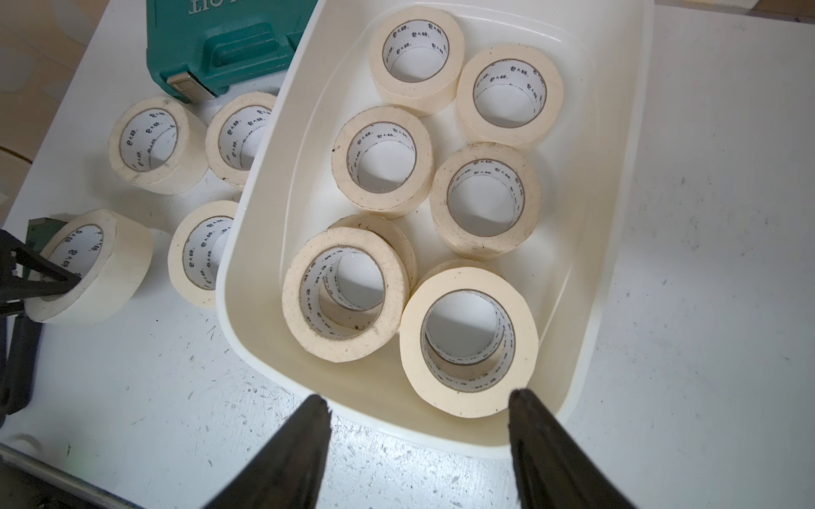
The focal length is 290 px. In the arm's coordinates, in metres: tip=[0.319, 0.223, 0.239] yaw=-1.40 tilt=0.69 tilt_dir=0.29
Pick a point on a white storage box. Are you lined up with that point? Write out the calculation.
White storage box: at (592, 36)
Spot straight below the gripper: (428, 353)
Gap right in the picture ≈ 0.190 m
Gap up in the picture ≈ 0.332 m
Picture right, in the arm's axes = (cos(yaw), sin(yaw)) = (cos(-1.40), sin(-1.40)) = (0.170, -0.985)
Picture up, in the arm's axes = (-sin(yaw), cos(yaw)) = (0.985, 0.170)
Move = gap right × picture right + gap up × picture up = 0.190 × (0.170, -0.985) + 0.332 × (0.985, 0.170) = (0.359, -0.131) m
Target = tip + move = (0.319, 0.223) + (0.359, -0.131) = (0.678, 0.092) m
Distance to move = √(0.359² + (-0.131)²) = 0.382 m
Lined up (within 0.02 m)? 0.382 ≥ 0.02, so no
